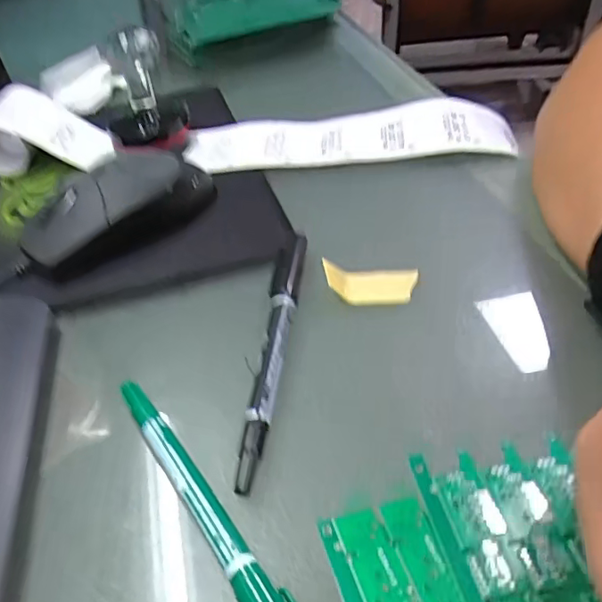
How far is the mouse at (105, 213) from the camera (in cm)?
30.0
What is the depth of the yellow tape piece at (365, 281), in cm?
25.1
